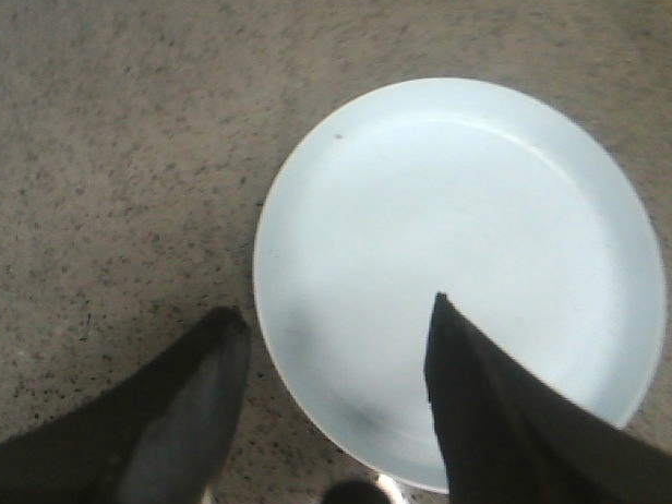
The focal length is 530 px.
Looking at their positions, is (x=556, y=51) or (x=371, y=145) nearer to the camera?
(x=371, y=145)

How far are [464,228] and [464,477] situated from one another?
16.3cm

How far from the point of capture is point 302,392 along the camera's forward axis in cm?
20.7

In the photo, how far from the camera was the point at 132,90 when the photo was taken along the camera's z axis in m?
0.246

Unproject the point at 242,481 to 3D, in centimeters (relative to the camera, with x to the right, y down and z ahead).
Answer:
(-3.6, 8.8, 21.3)

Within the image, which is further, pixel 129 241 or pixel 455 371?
pixel 129 241

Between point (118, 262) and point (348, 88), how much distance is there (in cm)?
13.4

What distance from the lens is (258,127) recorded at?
0.250 meters

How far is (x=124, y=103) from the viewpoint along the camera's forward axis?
244 millimetres

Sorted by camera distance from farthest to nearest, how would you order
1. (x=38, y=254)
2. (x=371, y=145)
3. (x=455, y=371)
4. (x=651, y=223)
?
(x=651, y=223) → (x=371, y=145) → (x=38, y=254) → (x=455, y=371)

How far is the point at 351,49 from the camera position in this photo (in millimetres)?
268

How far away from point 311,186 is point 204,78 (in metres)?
0.077

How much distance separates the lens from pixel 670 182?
0.922 ft

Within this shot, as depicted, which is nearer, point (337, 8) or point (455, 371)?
point (455, 371)

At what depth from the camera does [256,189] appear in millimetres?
242

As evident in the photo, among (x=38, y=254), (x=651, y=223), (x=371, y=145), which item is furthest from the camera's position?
(x=651, y=223)

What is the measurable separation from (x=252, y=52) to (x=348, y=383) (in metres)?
0.163

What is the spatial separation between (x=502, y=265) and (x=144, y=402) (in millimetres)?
200

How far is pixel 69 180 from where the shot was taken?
0.758 ft

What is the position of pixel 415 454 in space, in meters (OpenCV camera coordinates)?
(0.031, 0.080, 0.217)

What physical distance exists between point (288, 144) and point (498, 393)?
0.606ft

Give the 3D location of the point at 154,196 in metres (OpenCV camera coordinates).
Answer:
(-0.080, -0.024, 0.235)

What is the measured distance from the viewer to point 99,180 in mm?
233
